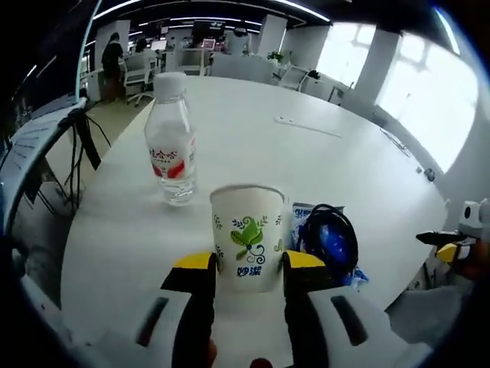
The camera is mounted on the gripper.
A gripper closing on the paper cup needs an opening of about 0.049 m.
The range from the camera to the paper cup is 0.107 m.
